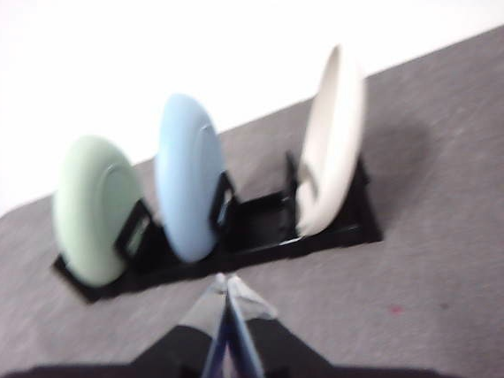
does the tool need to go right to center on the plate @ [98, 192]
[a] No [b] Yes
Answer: [a]
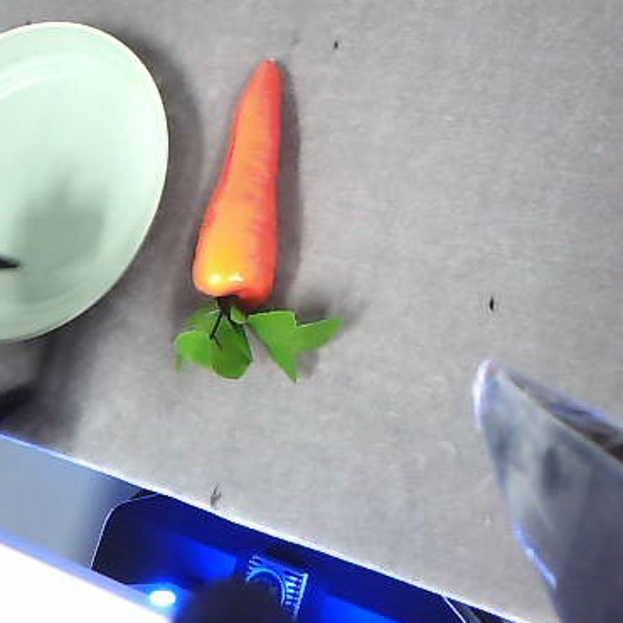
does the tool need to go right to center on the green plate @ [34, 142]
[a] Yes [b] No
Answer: [b]
